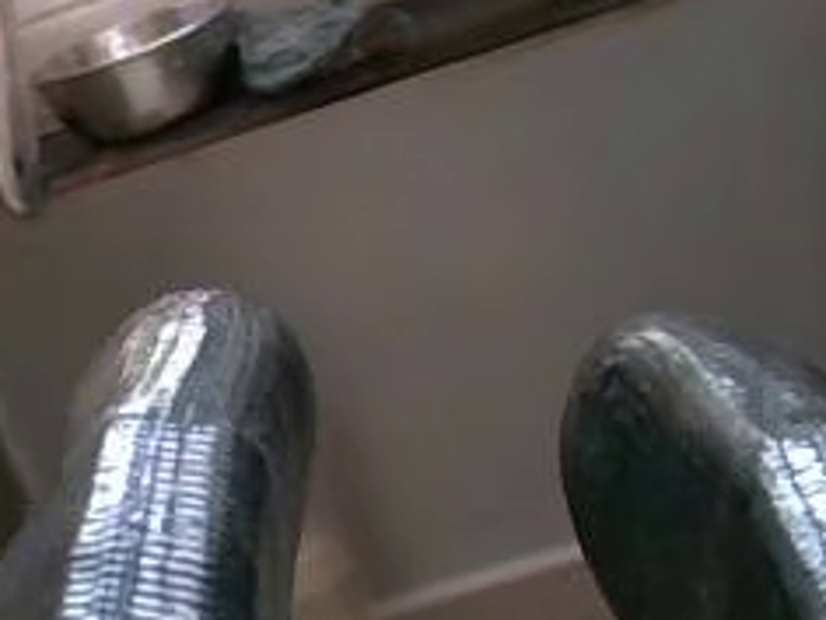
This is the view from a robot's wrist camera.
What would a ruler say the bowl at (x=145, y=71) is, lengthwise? About 2.7 inches, I think.
